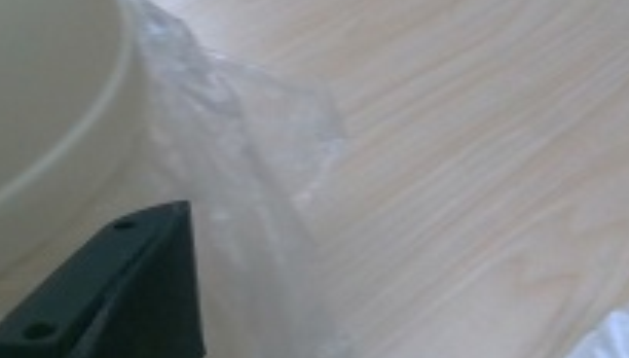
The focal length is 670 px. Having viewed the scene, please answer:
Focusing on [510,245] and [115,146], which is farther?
[510,245]

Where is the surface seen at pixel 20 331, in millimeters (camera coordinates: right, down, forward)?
(-29, 15, 69)

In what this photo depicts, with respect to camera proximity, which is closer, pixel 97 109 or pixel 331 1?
pixel 97 109

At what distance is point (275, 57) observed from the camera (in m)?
0.371

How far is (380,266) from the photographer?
27.0 centimetres

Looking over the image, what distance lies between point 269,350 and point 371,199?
129 millimetres

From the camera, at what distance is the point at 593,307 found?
25.3cm

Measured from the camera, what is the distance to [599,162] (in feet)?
1.006

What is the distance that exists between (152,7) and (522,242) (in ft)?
0.575

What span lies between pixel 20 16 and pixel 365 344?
0.558 ft

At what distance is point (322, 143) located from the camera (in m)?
0.221

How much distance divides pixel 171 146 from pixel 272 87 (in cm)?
6.7

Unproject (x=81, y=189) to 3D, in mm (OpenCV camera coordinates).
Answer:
(-45, 2, 134)

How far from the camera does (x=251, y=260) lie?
17.3 cm

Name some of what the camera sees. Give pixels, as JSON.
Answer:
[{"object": "clear plastic bag", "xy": [263, 291]}]

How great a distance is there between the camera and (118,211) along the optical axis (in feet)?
0.478

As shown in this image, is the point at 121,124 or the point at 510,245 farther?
the point at 510,245

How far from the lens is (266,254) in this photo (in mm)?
175
